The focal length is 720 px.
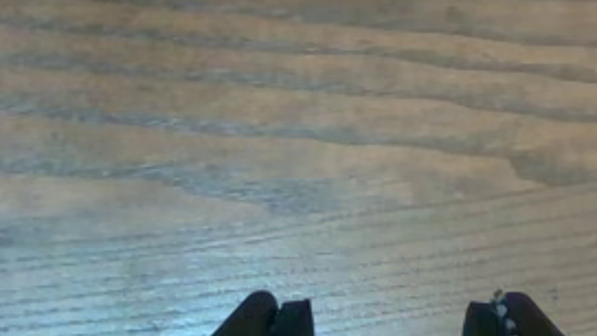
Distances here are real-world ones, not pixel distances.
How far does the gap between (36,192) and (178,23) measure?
0.192 ft

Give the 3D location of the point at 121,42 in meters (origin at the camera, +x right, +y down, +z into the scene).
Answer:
(-0.048, -0.035, 0.200)

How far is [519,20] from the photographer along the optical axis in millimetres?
221

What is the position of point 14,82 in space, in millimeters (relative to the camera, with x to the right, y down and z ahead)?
(-74, -23, 196)

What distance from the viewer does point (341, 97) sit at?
0.701 ft

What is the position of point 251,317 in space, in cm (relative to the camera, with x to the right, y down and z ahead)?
(-0.5, 1.7, 8.9)

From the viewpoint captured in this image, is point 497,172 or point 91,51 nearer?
point 91,51

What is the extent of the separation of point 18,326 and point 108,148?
52mm

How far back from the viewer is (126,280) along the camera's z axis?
0.687ft

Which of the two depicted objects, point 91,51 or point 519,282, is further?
point 519,282

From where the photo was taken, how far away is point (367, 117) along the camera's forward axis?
0.216m

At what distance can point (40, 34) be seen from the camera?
0.196 metres

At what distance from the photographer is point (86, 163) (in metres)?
0.203

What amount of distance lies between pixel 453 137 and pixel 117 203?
10.1 cm

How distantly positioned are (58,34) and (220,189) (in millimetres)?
61

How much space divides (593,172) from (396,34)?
85 millimetres

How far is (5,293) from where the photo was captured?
204 mm

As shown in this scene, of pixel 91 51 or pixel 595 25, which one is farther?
pixel 595 25

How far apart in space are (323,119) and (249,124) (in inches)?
0.87

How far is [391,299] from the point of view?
8.89 inches

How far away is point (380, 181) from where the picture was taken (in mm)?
220
